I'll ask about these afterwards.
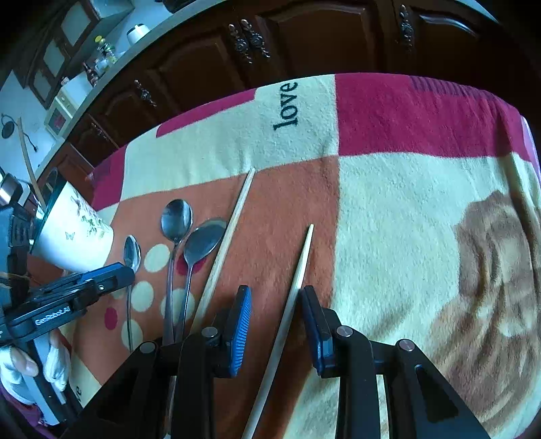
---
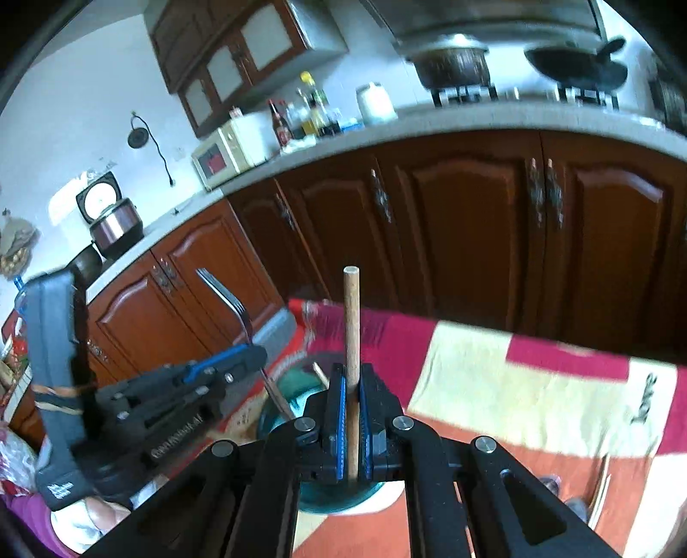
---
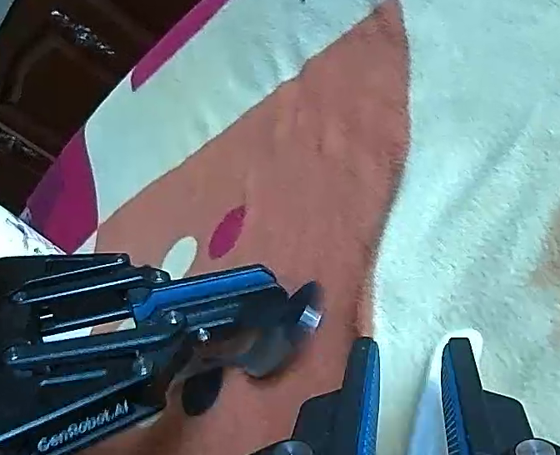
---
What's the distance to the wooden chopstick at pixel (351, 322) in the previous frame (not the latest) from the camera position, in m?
Measured from the camera, the wooden chopstick at pixel (351, 322) in the previous frame (not the latest) is 0.112 metres away.

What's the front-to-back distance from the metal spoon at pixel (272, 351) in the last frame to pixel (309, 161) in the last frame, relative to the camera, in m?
How much farther pixel (309, 161) in the last frame is than the metal spoon at pixel (272, 351) in the last frame from the camera: 0.053 metres.

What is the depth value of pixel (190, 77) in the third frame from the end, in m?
Pixel (190, 77) in the third frame from the end appears at a camera distance of 0.470 metres.

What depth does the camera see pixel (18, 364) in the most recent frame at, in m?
Pixel (18, 364) in the most recent frame appears at a camera distance of 0.147 metres.

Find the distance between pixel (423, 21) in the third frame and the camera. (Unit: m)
The depth of pixel (423, 21) in the third frame is 0.226 metres.

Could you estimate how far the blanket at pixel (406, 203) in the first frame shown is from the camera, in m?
Relative to the camera, the blanket at pixel (406, 203) in the first frame shown sits at a depth of 0.128 metres.

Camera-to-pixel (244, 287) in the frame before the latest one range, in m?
The range from the camera to pixel (244, 287) in the frame before the latest one is 1.226 metres.

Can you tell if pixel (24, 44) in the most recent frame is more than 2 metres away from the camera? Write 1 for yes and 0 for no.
0

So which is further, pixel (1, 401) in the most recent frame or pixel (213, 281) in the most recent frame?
Seen from the camera, of pixel (1, 401) in the most recent frame and pixel (213, 281) in the most recent frame the further one is pixel (213, 281) in the most recent frame.

